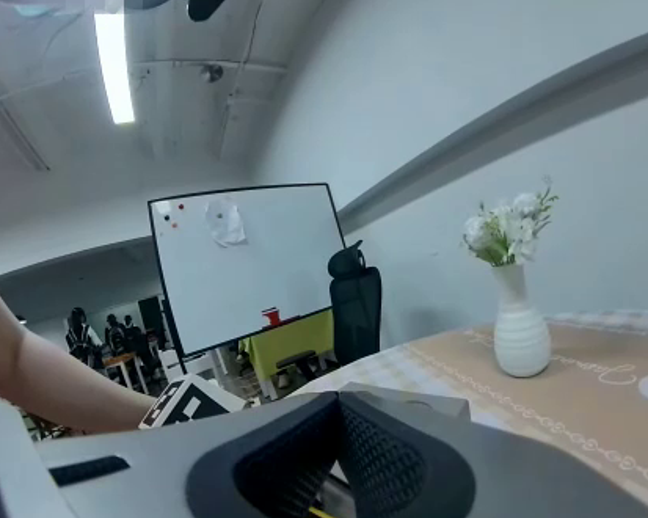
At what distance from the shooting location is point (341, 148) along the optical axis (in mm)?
1601

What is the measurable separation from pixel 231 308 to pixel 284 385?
5.500 ft

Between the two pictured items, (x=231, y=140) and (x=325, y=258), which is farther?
(x=231, y=140)

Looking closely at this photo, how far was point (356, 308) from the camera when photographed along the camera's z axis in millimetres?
1181

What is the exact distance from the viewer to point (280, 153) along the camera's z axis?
2.430 meters

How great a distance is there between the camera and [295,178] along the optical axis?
7.375 feet

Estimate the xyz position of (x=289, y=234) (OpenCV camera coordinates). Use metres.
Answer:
(-0.228, -0.162, 1.562)

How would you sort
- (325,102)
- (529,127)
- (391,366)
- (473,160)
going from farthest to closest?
(325,102) → (473,160) → (529,127) → (391,366)

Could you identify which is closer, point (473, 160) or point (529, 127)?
point (529, 127)

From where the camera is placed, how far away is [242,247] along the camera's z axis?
1.404 m

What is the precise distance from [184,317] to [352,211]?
137.2 centimetres

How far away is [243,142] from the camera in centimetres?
310.2

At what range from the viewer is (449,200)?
1.141 meters

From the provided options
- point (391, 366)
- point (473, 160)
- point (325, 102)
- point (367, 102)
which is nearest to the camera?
point (391, 366)

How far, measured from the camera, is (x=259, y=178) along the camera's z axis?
10.092 feet

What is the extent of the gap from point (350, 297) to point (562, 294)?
1011mm

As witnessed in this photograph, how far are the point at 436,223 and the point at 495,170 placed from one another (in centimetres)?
41.9

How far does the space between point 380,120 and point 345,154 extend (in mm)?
374

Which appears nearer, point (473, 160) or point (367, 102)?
point (473, 160)

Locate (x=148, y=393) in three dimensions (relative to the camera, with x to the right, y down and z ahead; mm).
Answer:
(-3022, 2182, 3156)

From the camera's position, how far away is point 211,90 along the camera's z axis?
2.247m

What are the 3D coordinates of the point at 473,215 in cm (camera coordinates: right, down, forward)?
(73.4, -22.7, 104.4)

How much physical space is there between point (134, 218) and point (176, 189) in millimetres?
672
